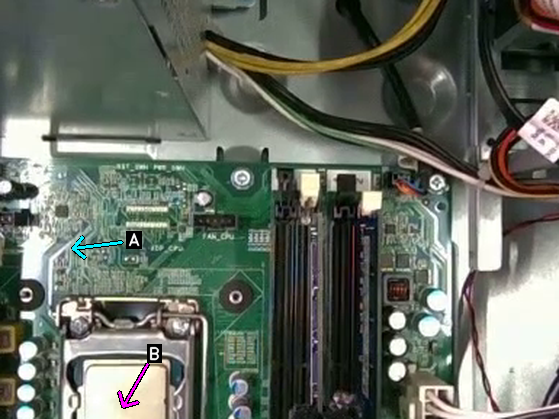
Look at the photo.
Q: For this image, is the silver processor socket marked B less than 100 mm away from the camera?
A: No.
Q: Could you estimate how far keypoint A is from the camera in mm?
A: 209 mm.
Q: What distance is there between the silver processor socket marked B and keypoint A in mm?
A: 59 mm.
